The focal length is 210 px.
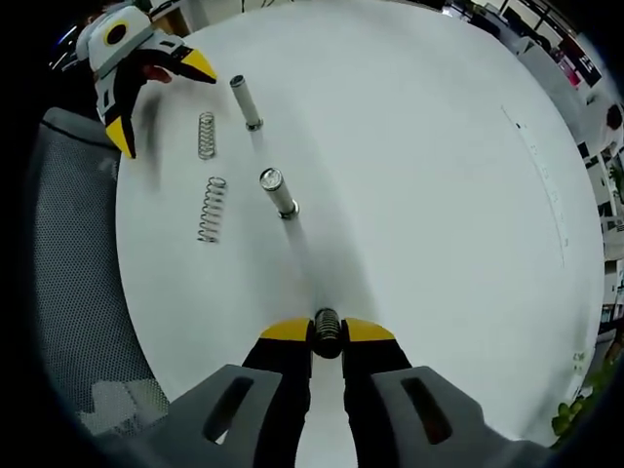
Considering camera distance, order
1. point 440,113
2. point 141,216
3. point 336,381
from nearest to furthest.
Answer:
point 336,381 < point 141,216 < point 440,113

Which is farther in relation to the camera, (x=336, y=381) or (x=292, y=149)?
(x=292, y=149)

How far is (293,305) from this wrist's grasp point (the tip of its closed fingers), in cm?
2.8

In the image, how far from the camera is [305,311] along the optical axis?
14.0cm

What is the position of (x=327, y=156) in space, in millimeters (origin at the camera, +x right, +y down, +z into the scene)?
(7, -63, 164)

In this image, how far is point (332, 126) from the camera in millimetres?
170

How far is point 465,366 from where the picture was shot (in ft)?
0.413

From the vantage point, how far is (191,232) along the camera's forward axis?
152mm

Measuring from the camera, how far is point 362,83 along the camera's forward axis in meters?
0.184

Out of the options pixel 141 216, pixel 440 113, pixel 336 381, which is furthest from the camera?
pixel 440 113

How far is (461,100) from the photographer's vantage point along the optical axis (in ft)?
0.610

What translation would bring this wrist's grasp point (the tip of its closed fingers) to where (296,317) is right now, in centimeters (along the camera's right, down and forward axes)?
(-2.0, -0.1, 1.3)

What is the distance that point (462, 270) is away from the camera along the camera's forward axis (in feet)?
0.473

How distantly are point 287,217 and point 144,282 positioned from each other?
158mm

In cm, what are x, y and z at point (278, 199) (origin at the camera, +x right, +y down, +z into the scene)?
(-2.3, -1.9, 11.5)

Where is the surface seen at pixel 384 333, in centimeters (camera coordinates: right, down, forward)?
(3.1, 4.8, 8.6)

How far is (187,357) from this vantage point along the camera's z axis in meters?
0.130

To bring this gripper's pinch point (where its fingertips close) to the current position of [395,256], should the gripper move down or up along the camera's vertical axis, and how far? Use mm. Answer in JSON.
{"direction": "up", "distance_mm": 43}

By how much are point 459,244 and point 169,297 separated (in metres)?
0.259

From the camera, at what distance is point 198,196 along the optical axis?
158mm

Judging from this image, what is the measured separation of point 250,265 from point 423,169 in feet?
0.547

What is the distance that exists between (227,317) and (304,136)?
0.164 m

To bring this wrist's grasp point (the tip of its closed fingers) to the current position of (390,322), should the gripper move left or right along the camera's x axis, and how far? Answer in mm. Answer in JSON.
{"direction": "right", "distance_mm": 49}

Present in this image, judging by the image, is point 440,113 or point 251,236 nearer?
point 251,236

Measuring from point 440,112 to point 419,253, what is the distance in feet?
0.555

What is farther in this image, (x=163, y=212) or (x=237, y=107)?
(x=237, y=107)

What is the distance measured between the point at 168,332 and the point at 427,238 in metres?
0.242
